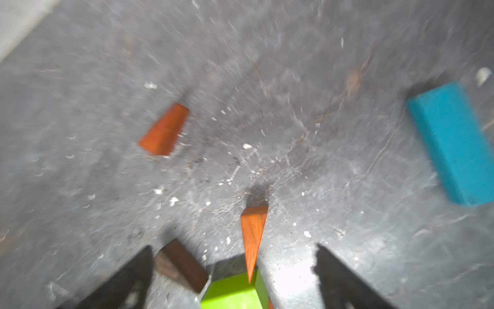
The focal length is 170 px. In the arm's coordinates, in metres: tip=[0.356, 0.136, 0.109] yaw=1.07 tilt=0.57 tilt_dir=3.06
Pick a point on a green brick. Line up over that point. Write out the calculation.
Green brick: pixel (232, 294)
Spot straight below the gripper: (257, 217)
Error right in the image: about -0.024 m
Error up in the image: about -0.070 m
Image right, in the arm's axes = (cos(yaw), sin(yaw)) = (cos(1.07), sin(1.07)) = (0.480, 0.877)
Image up, in the arm's axes = (-sin(yaw), cos(yaw)) = (-0.877, 0.480)
Move = error right * image right + error up * image up = -0.024 * (0.480, 0.877) + (-0.070) * (-0.877, 0.480) = (0.050, -0.055) m
Goal = tip + move = (0.356, 0.136) + (0.050, -0.055) = (0.406, 0.081) m
Distance to move = sqrt(0.050^2 + (-0.055)^2) = 0.074 m
Lined up before moving (within 0.02 m)? 0.074 >= 0.02, so no
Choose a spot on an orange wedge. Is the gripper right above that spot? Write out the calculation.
Orange wedge: pixel (254, 232)
Spot straight below the gripper: (257, 217)
Error right in the image: about -0.003 m
Error up in the image: about -0.013 m
Image right, in the arm's axes = (cos(yaw), sin(yaw)) = (cos(1.07), sin(1.07)) = (0.480, 0.877)
Image up, in the arm's axes = (-sin(yaw), cos(yaw)) = (-0.877, 0.480)
Move = error right * image right + error up * image up = -0.003 * (0.480, 0.877) + (-0.013) * (-0.877, 0.480) = (0.010, -0.009) m
Goal = tip + move = (0.356, 0.136) + (0.010, -0.009) = (0.366, 0.127) m
Distance to move = sqrt(0.010^2 + (-0.009)^2) = 0.013 m
Lined up (within 0.02 m)? 0.013 < 0.02, so yes
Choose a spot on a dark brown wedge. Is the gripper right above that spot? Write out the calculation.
Dark brown wedge: pixel (179, 263)
Spot straight below the gripper: (257, 217)
Error right in the image: about -0.085 m
Error up in the image: about -0.055 m
Image right, in the arm's axes = (cos(yaw), sin(yaw)) = (cos(1.07), sin(1.07)) = (0.480, 0.877)
Image up, in the arm's axes = (-sin(yaw), cos(yaw)) = (-0.877, 0.480)
Move = error right * image right + error up * image up = -0.085 * (0.480, 0.877) + (-0.055) * (-0.877, 0.480) = (0.007, -0.101) m
Goal = tip + move = (0.356, 0.136) + (0.007, -0.101) = (0.363, 0.035) m
Distance to move = sqrt(0.007^2 + (-0.101)^2) = 0.101 m
Lined up (within 0.02 m)? 0.101 >= 0.02, so no
